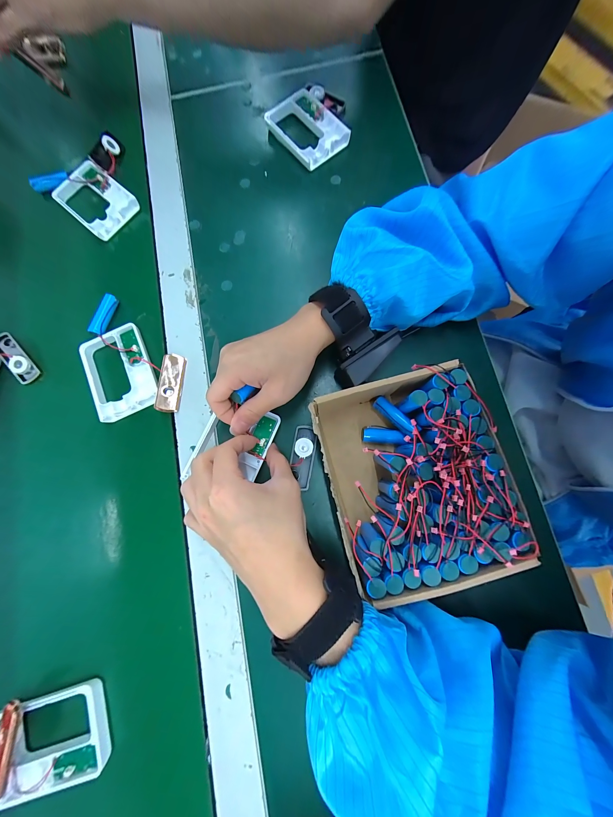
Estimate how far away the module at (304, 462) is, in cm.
26.0
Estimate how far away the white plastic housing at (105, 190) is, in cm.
33.0
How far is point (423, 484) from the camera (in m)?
0.196
